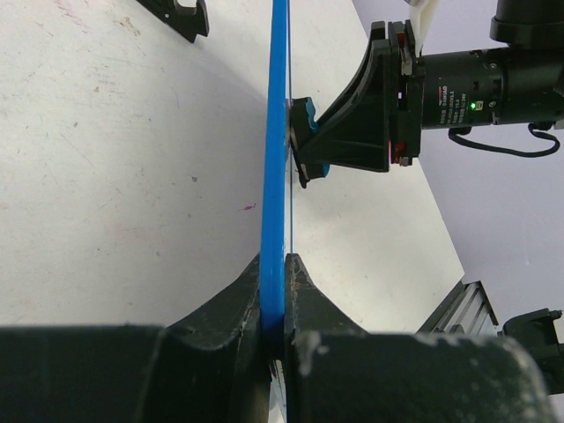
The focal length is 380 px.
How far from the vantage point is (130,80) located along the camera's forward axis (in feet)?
0.902

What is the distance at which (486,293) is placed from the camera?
0.740 meters

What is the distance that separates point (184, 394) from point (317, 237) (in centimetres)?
34.1

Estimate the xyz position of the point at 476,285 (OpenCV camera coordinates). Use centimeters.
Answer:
(38.5, 14.7, 73.8)

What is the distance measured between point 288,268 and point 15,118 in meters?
0.182

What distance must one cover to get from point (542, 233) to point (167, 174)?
0.681m

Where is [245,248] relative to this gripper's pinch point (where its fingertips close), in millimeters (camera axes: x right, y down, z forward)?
(-28, 10, 153)

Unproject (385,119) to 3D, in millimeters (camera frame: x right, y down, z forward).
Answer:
(78, -69, 285)

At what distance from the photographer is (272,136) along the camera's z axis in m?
0.119

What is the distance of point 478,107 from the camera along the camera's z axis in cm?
27.3

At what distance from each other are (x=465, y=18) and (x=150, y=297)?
748 mm

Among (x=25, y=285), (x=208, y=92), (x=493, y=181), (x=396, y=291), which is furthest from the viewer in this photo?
(x=493, y=181)

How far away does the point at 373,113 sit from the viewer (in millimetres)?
290

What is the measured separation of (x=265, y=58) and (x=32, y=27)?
248 mm

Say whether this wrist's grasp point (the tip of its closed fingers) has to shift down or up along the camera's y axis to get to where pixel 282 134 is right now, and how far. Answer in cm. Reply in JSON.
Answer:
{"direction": "up", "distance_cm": 4.3}

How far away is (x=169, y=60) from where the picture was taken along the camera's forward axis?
1.025ft

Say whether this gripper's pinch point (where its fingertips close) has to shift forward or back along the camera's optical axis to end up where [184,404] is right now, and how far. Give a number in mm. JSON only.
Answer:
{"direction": "back", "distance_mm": 103}

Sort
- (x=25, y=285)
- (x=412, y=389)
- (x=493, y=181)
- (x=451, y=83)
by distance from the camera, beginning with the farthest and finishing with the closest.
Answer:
(x=493, y=181) → (x=451, y=83) → (x=25, y=285) → (x=412, y=389)

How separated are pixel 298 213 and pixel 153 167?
0.154m

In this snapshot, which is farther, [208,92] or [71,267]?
[208,92]

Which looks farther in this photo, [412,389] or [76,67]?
[76,67]

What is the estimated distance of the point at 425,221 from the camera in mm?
646

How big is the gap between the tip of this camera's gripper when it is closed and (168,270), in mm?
120

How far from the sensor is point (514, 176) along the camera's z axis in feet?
2.231

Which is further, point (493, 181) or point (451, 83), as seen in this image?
point (493, 181)

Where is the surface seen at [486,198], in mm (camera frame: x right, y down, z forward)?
(390, -24, 713)

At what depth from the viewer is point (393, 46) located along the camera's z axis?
25.8 cm
